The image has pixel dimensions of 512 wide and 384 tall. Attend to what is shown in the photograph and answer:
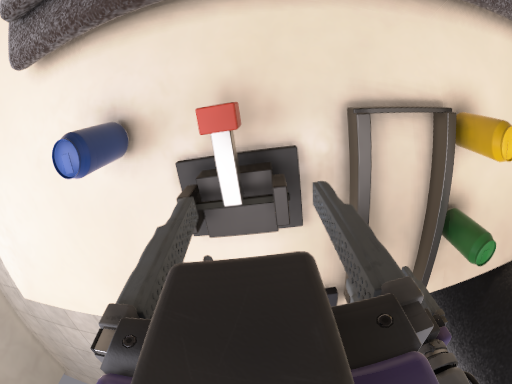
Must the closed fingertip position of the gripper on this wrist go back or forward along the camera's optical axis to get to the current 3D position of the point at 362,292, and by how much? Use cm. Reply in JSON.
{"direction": "back", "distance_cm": 8.6}

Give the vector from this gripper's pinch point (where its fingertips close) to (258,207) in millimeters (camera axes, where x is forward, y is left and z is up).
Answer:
(145, -5, -14)

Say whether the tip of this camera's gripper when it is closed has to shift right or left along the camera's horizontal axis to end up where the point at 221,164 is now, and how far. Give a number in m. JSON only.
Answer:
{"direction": "left", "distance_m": 0.035}

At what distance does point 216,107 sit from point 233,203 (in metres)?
0.107

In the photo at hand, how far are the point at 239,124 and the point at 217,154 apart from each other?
3.9cm

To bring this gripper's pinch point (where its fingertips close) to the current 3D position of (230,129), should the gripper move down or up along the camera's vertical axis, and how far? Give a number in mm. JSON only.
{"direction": "up", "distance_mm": 67}

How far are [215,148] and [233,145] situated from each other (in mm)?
19

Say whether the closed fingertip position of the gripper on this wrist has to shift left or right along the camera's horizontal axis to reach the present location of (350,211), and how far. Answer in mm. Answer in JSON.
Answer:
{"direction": "right", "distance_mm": 50}

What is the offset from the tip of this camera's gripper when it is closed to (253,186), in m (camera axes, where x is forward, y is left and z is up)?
(0.135, 0.002, 0.012)

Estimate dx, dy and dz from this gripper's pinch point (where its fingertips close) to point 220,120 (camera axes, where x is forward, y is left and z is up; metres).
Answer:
(0.066, 0.033, 0.076)

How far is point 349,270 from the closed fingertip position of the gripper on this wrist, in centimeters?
8.7

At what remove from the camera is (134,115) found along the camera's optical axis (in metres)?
0.320

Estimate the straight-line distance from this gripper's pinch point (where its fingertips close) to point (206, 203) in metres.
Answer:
0.131

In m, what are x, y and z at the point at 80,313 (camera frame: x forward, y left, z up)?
(1.690, 1.624, -1.124)

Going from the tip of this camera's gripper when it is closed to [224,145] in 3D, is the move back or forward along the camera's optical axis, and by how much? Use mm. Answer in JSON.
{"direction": "forward", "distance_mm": 84}

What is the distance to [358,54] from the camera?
0.919 feet

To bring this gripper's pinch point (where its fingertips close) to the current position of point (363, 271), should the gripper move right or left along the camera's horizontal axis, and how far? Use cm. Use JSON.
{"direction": "right", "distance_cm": 4.2}

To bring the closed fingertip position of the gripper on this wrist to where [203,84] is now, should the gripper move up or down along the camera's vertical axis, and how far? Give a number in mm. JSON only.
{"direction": "up", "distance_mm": 149}

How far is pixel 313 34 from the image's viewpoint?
0.274 m

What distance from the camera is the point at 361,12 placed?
256mm
